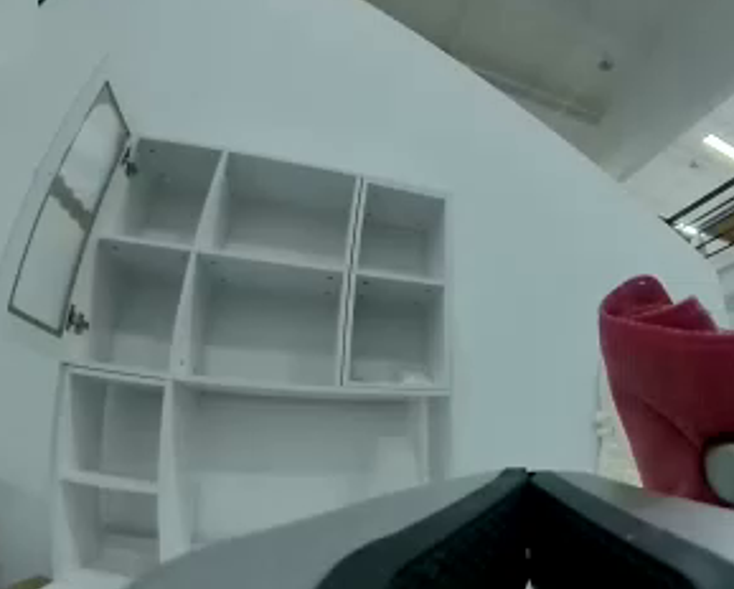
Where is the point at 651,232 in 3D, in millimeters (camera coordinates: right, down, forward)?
(1542, -362, 1703)

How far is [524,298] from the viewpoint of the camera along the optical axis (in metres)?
1.431

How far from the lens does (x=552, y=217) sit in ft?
5.227

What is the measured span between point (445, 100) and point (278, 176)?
37.83 inches

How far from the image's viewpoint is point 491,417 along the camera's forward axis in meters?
1.258

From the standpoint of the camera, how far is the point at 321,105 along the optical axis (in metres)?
1.552

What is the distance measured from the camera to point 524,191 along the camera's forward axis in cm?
161.0

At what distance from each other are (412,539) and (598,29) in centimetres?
540.3

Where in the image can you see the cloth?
[709,387]

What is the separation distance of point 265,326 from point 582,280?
129.6 cm

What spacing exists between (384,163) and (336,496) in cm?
119.4

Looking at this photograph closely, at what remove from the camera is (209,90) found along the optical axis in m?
1.488

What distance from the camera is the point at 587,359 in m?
1.389

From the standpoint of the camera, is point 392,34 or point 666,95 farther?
point 666,95

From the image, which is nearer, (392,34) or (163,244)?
(163,244)

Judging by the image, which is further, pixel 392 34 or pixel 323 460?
pixel 392 34

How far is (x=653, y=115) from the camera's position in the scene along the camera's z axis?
4175mm

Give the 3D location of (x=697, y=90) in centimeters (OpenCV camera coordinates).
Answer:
(429.9, -299.2, 355.7)
